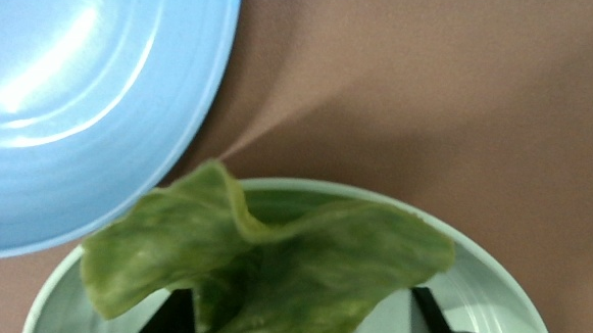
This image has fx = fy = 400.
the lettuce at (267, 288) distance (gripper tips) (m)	0.041
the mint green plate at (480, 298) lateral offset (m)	right: 0.063
